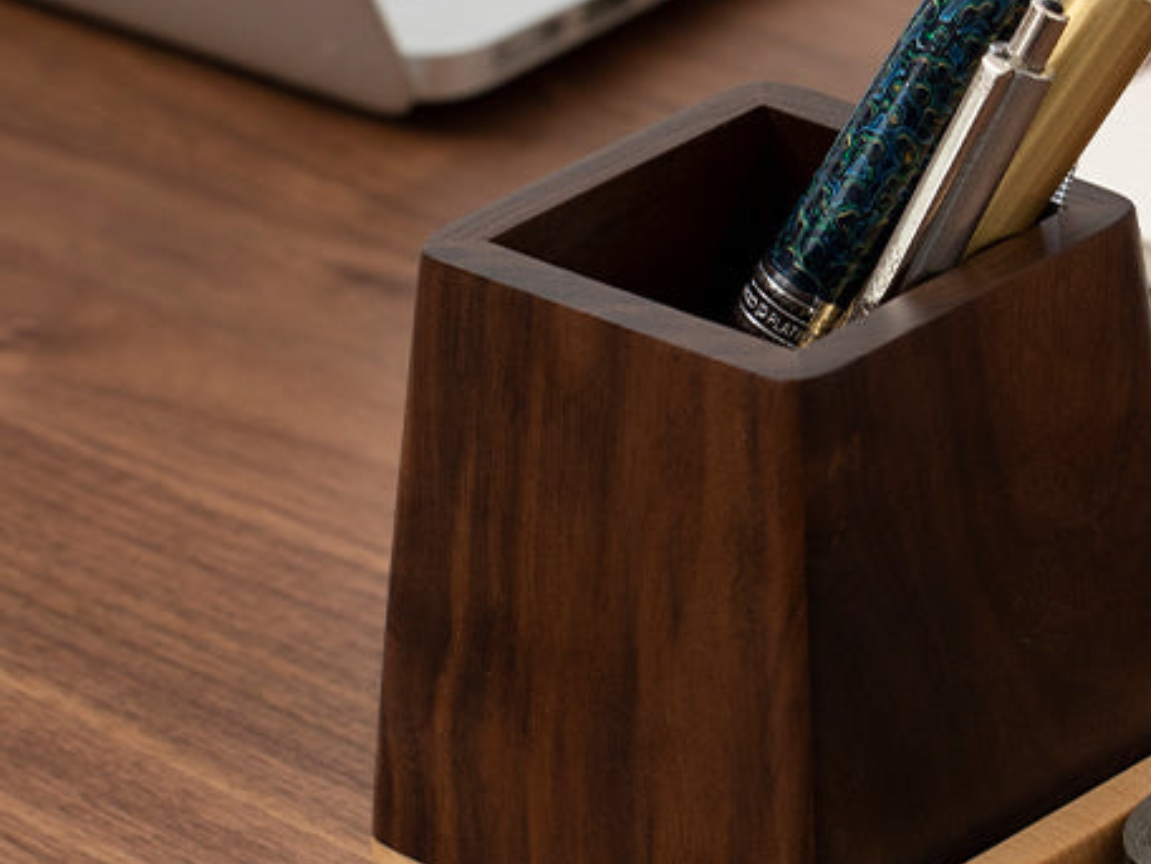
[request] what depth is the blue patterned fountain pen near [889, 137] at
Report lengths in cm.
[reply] About 70.5 centimetres
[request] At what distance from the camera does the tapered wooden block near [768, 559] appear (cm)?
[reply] About 68.2 centimetres
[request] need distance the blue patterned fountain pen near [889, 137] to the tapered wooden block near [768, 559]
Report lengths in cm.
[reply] About 6.8 centimetres
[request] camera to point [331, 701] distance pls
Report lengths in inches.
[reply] About 31.6 inches
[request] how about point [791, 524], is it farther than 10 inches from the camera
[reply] Yes
